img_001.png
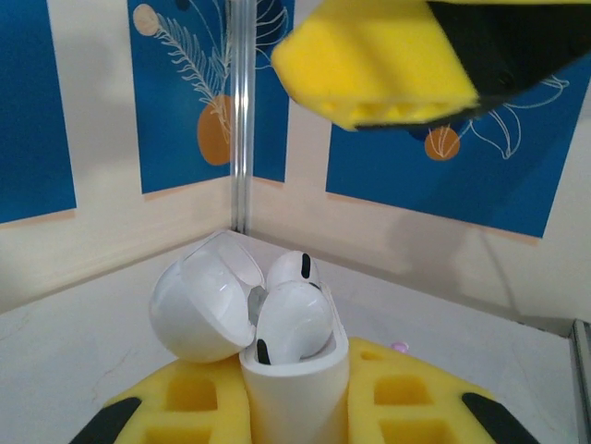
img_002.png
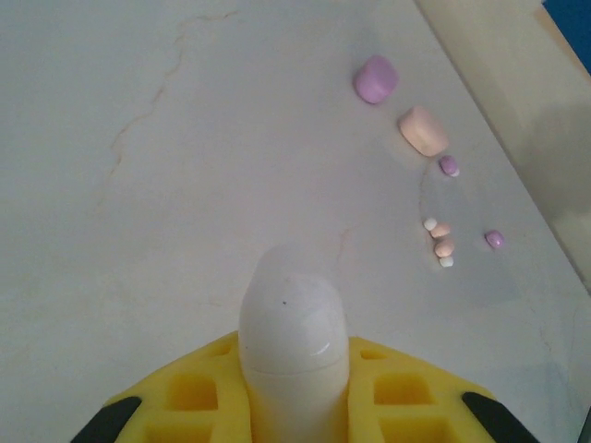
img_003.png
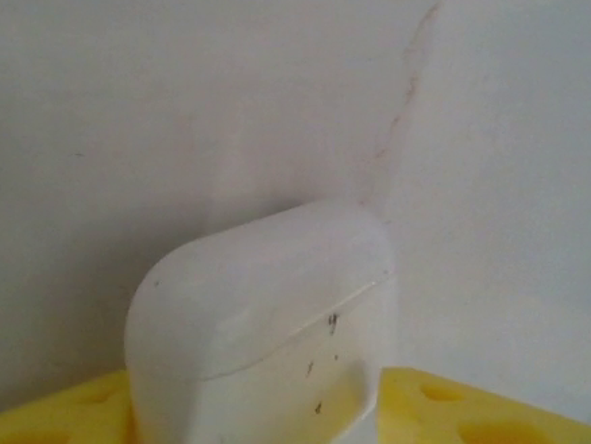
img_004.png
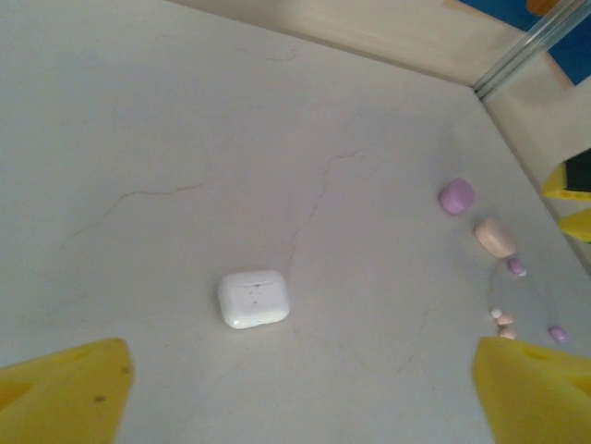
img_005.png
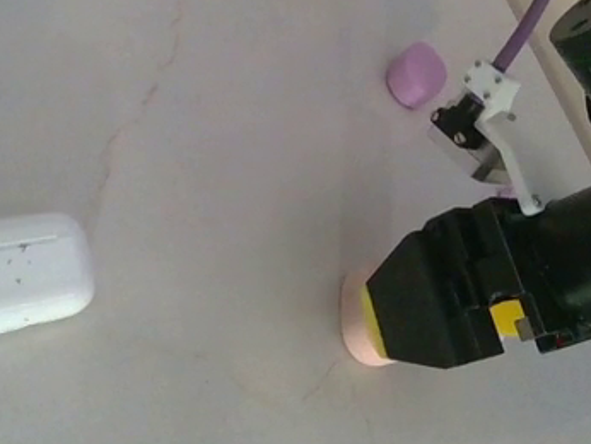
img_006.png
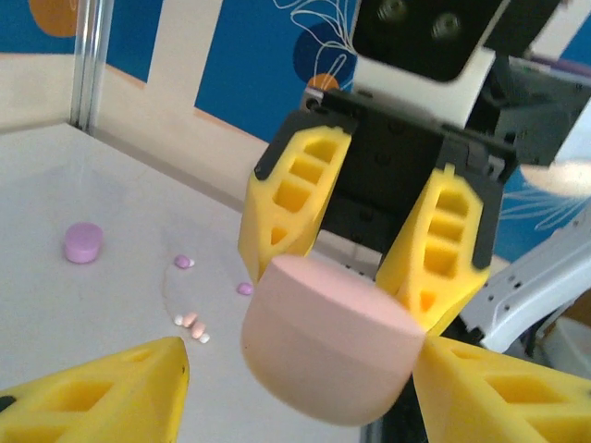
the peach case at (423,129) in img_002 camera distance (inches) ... 15
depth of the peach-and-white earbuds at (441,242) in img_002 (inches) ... 14
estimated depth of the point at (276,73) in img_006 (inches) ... 26
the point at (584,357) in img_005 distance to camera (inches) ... 21
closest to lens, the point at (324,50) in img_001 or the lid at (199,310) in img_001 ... lid at (199,310) in img_001
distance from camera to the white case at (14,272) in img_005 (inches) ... 10
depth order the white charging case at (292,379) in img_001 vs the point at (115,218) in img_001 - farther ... point at (115,218) in img_001
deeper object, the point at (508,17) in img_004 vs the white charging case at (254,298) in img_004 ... point at (508,17) in img_004
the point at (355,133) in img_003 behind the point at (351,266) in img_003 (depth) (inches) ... 1
